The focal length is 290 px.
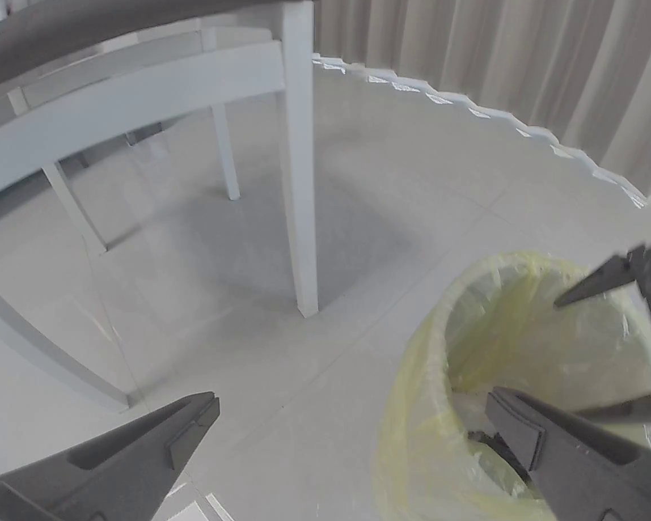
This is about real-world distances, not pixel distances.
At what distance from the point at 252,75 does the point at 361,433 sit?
42.2 centimetres

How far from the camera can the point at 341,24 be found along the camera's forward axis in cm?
144.6

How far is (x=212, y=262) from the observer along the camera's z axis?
22.30 inches

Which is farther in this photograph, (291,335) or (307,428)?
(291,335)

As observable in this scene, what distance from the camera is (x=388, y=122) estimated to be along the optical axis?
101.9 centimetres

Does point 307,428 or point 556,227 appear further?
point 556,227

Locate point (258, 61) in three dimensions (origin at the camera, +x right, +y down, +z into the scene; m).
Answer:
(-0.054, -0.154, 0.199)

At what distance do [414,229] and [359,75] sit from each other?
1.330m

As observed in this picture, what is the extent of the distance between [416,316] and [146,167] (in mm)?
898

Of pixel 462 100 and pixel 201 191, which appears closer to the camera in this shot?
pixel 201 191

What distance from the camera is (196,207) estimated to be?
688 millimetres

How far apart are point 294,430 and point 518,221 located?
66.8 cm

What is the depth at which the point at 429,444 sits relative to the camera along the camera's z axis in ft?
0.512

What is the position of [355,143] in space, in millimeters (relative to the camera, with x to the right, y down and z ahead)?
(94, -372, 893)

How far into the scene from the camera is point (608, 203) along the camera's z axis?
0.701 m

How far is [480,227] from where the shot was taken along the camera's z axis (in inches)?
24.44

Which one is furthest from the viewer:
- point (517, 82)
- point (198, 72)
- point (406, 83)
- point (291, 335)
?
point (406, 83)

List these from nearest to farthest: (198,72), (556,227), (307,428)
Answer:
(198,72)
(307,428)
(556,227)

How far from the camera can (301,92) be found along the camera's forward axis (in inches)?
9.42

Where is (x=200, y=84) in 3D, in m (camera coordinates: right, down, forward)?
(-0.094, -0.128, 0.187)

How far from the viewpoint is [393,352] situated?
0.437 meters

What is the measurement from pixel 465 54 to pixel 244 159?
1129 millimetres

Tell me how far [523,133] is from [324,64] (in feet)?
4.292
